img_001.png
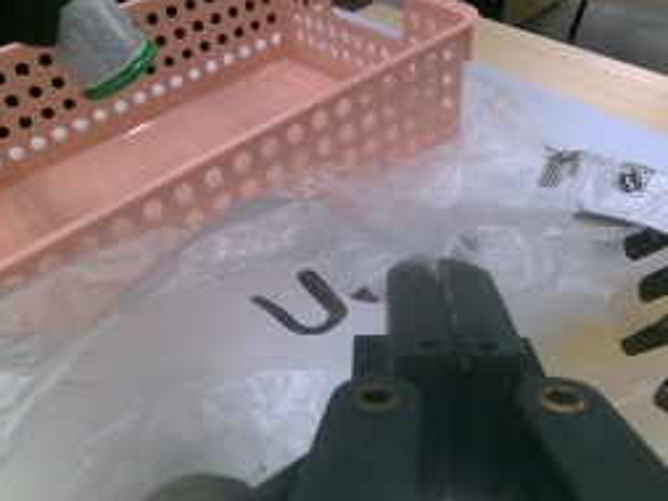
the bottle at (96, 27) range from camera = 242 millimetres
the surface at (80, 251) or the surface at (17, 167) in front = The surface at (80, 251)
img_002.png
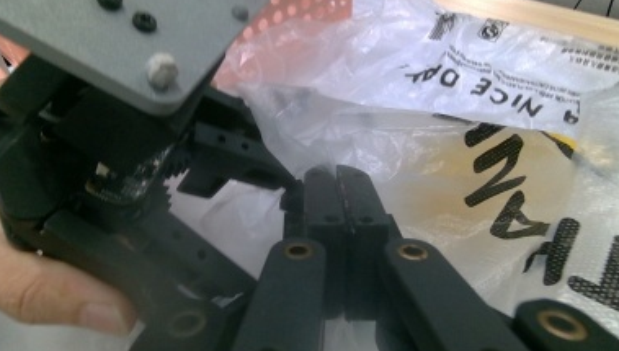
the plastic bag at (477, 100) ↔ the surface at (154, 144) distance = 208 millimetres
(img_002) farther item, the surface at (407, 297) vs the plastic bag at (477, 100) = The plastic bag at (477, 100)
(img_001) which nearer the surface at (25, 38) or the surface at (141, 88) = The surface at (25, 38)
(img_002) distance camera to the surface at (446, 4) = 406 millimetres
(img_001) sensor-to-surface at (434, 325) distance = 85 millimetres
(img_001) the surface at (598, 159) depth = 269 millimetres
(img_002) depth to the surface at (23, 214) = 76 millimetres
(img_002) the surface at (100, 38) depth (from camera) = 59 millimetres
